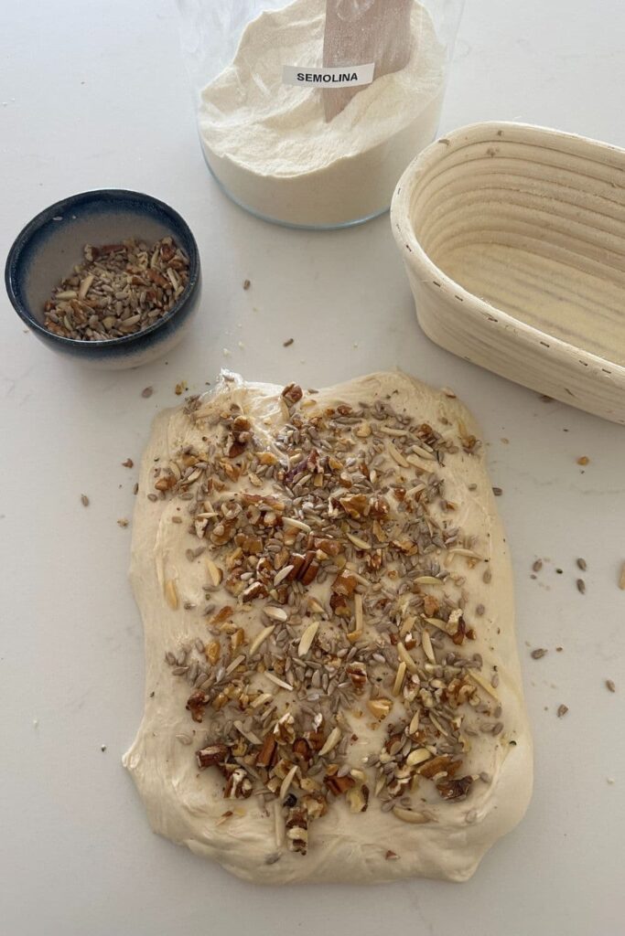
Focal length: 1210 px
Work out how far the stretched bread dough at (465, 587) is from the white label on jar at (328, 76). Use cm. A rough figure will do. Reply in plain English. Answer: Best guess: 30 cm.
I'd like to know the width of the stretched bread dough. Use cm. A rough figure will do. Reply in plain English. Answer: 19 cm or so.
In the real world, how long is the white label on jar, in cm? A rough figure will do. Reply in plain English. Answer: around 5 cm
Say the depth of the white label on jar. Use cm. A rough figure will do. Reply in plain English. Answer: The camera is 70 cm from the white label on jar.
